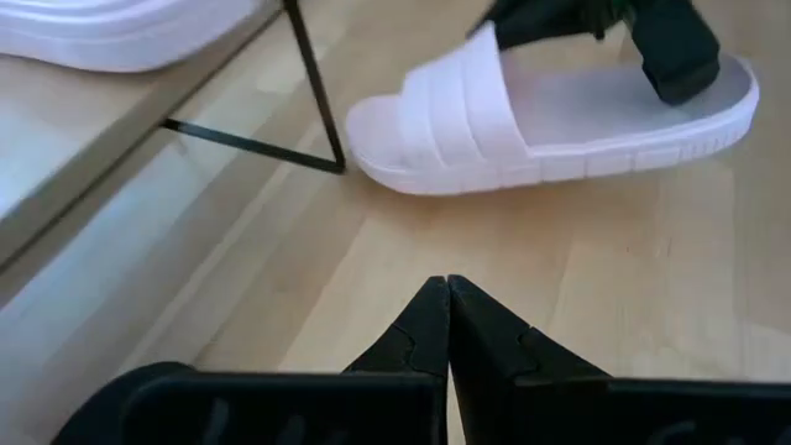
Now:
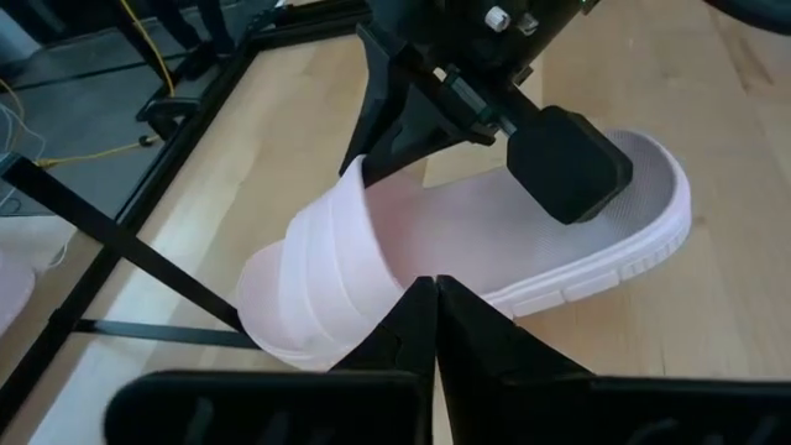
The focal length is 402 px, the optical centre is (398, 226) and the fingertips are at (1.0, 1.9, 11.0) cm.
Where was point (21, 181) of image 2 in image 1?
out of view
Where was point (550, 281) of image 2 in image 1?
[629, 143]
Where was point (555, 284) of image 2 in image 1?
[632, 147]
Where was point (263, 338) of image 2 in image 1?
[364, 150]
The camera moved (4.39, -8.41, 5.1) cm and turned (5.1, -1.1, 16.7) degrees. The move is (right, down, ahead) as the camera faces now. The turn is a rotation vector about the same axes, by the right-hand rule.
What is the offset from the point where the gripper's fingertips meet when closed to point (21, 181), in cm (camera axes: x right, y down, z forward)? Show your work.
Match in image 1: out of view, so can't triangulate
Estimated depth ≈ 14.1 cm
Right of the camera ≈ -13.4 cm
Down from the camera ≈ -1.6 cm
Offset = (right, down, depth) - fingertips = (-13.4, -1.6, 14.1) - (1.0, 1.9, 11.0) = (-14.4, -3.5, 3.1) cm
Between the fingers? no
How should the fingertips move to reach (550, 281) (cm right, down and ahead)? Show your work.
Match in image 1: (629, 143)
Lens distortion: small
Corrected for the turn = (629, 143) rotated by (-5.1, 1.1, -16.7) degrees = (606, 116)
Disparity in y = 116 - 281 = -165 px
Pixels from centre = 116 - 226 = -110 px
Depth = (focal length * move down - pixels from centre * move ahead) / disparity = (402 * (-8.41) - (-110) * 5.1) / (-165) = (-3380.82 - (-561)) / (-165) = -2819.82 / (-165) = 17.1 cm
Right of the camera = (x - centre x) * depth / focal length = (550 - 398) * 17.1 / 402 = 6.5 cm
Down from the camera = (y - centre y) * depth / focal length = (281 - 226) * 17.1 / 402 = 2.3 cm
Offset = (right, down, depth) - fingertips = (6.5, 2.3, 17.1) - (1.0, 1.9, 11.0) = (5.5, 0.4, 6.1) cm
Between the fingers? no
